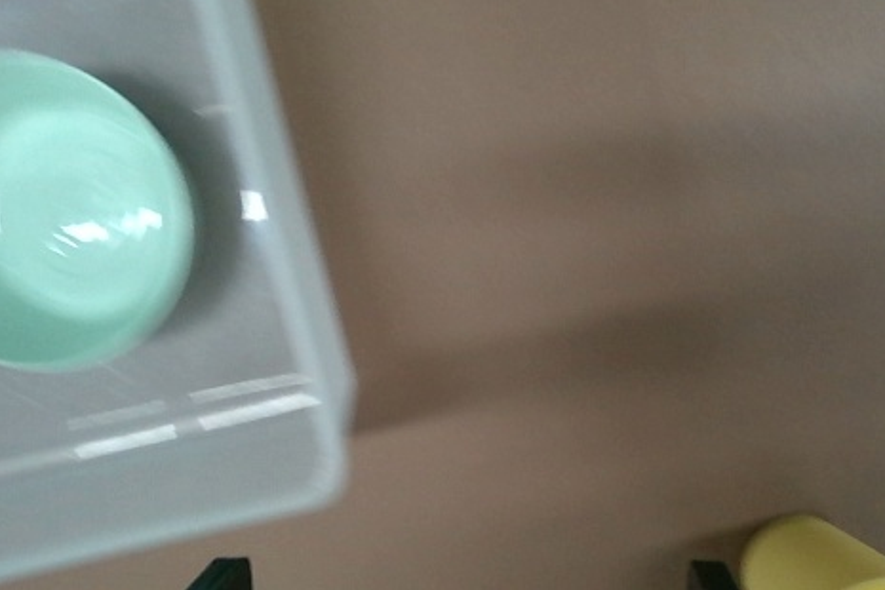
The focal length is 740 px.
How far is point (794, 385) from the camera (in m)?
0.361
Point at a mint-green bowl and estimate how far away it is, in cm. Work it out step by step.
Pixel: (46, 208)
Opposite edges: (47, 58), (47, 370)
Size in pixels = 370 - 58 = 312 px
Physical size ~ 12.5 cm
Distance = focal length * physical size / size in pixels = 740 * 12.5 / 312 = 29.6 cm
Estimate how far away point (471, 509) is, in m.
0.361
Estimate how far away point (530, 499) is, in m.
0.362
